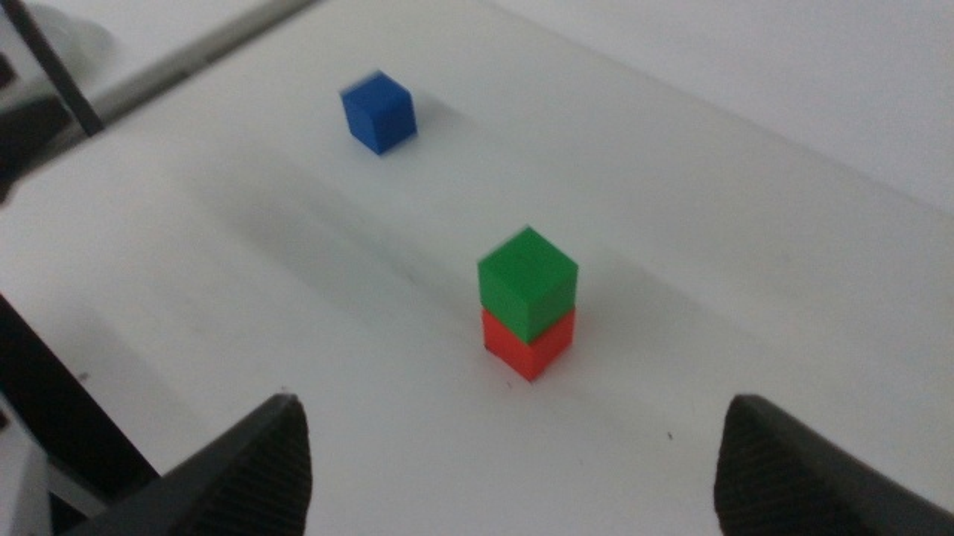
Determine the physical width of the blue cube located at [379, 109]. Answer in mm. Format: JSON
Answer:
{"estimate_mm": 69}
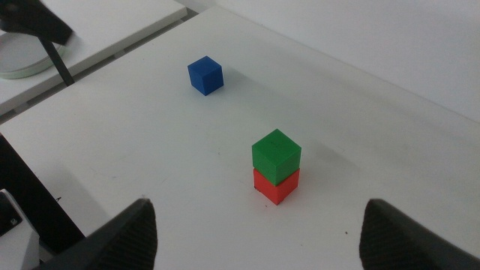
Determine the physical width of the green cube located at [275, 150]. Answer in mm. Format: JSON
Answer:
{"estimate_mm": 65}
